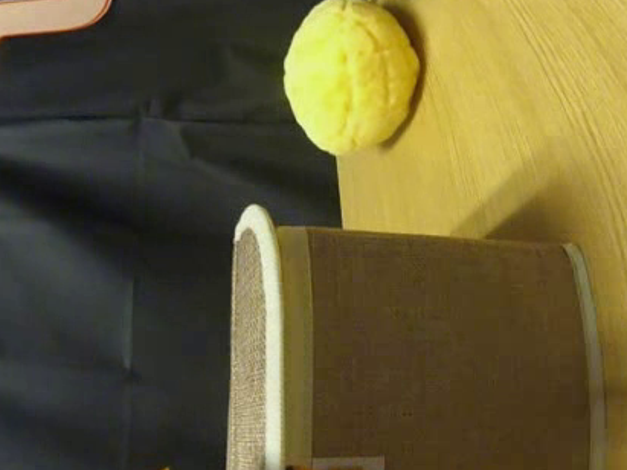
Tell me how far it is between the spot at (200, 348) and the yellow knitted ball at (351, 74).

around 0.678m

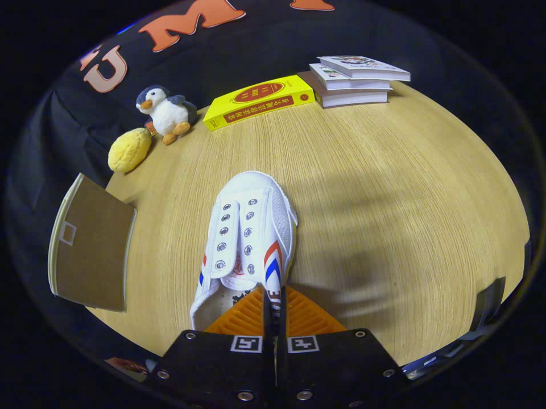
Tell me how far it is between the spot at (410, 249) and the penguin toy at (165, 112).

around 0.629m

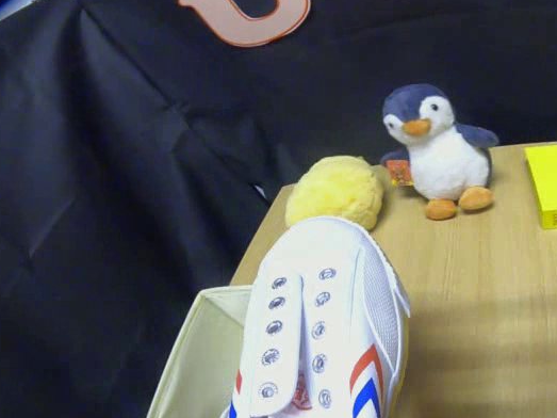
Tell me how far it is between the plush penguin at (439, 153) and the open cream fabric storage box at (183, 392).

around 0.478m

